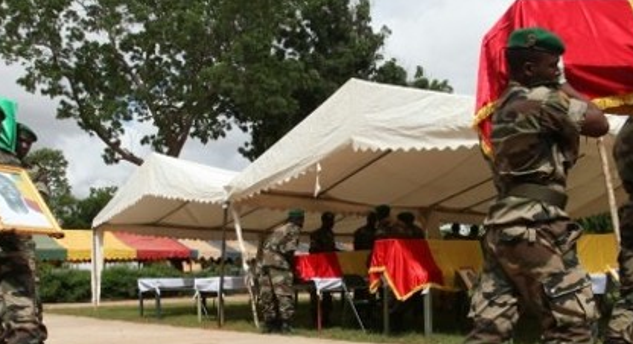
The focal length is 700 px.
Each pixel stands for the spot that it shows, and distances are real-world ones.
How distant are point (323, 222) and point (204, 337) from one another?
2610mm

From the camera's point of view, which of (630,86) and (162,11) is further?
(162,11)

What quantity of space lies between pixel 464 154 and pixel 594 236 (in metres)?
1.86

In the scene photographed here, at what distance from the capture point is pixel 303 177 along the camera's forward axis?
30.5 ft

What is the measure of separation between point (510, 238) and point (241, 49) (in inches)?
850

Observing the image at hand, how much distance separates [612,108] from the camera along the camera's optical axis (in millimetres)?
3680

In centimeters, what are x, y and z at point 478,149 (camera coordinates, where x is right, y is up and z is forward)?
(189, 26, 799)

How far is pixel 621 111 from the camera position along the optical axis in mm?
3730

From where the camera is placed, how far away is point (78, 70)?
24487 millimetres

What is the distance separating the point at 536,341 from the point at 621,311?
10.7ft

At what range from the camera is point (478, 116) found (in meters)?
4.21

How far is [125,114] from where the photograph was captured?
24875 mm

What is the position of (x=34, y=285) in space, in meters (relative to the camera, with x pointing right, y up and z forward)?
(-1.75, -0.71, 4.60)

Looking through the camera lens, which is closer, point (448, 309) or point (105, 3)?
point (448, 309)

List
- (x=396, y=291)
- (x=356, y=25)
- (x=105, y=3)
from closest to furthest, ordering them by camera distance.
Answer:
(x=396, y=291) < (x=105, y=3) < (x=356, y=25)

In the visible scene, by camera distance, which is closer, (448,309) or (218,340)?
(218,340)

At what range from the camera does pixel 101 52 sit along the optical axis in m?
24.6

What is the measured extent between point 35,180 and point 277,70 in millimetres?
19968

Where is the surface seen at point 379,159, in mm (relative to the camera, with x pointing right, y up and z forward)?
(823, 166, 8983)

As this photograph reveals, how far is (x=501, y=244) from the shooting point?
3.02 metres

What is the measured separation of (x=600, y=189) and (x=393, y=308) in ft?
14.8

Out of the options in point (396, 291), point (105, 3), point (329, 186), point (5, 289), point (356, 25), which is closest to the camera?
point (5, 289)

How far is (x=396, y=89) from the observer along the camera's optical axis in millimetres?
7886
